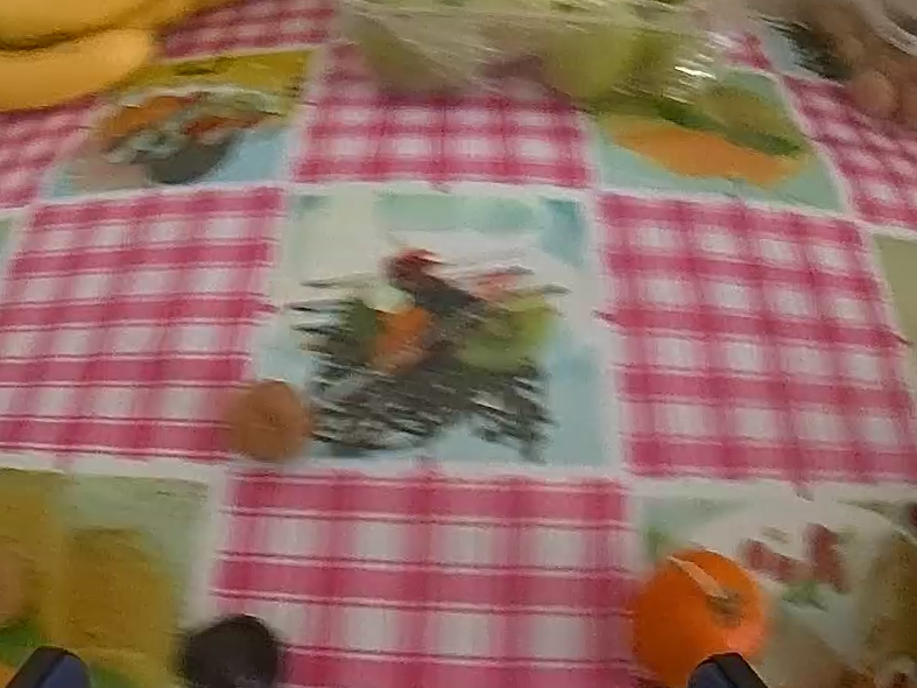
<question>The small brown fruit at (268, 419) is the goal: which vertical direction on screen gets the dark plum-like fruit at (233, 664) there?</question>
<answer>up</answer>
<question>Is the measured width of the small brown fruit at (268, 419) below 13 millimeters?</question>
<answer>nope</answer>
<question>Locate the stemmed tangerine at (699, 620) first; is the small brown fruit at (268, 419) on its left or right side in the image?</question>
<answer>left</answer>
